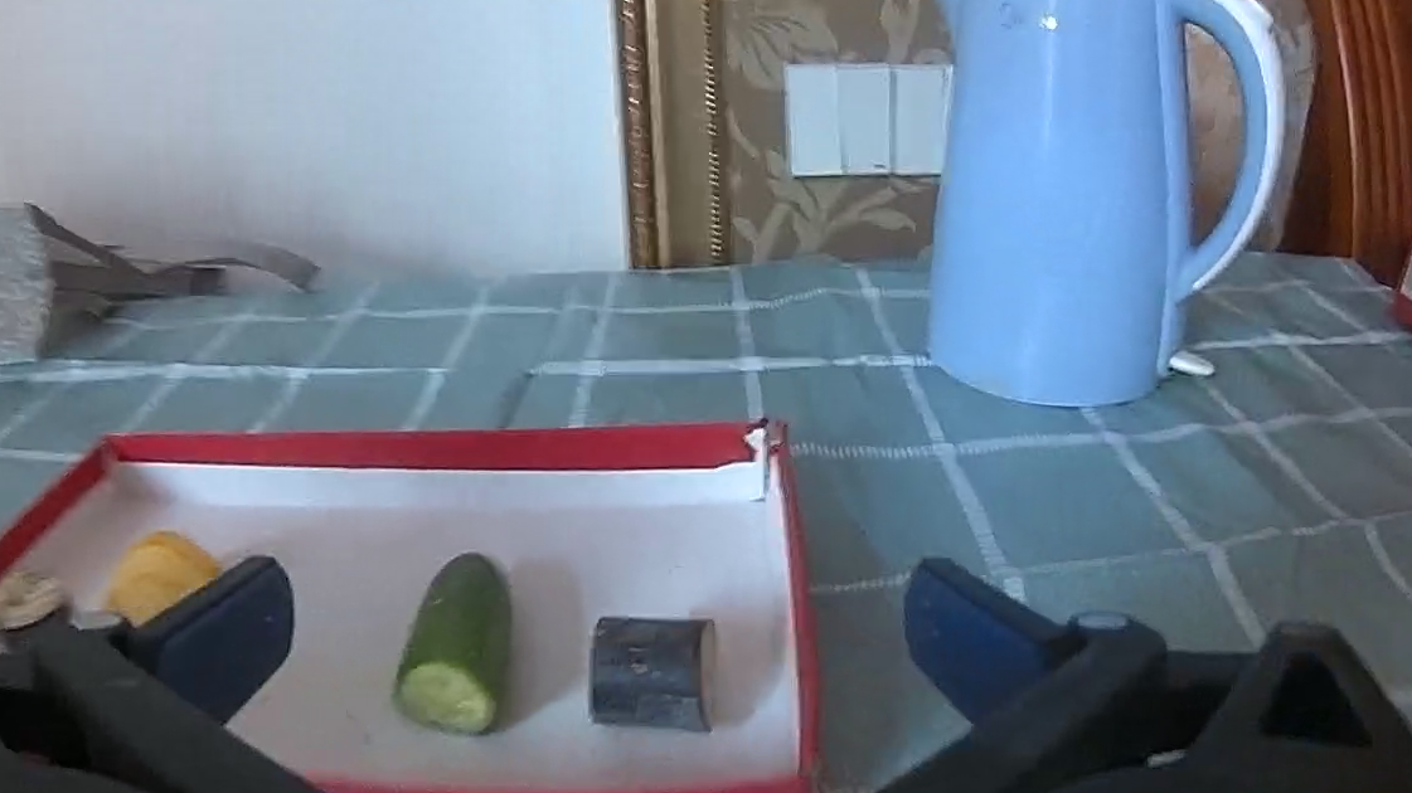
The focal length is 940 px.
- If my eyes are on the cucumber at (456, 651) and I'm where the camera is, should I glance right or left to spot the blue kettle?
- Right.
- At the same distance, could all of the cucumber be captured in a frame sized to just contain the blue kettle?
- Yes.
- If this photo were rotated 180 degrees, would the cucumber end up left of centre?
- No.
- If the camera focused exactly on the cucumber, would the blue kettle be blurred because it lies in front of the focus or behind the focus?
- Behind the focus.
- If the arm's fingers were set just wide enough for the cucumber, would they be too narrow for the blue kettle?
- Yes.
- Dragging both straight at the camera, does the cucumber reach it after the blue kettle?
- No.
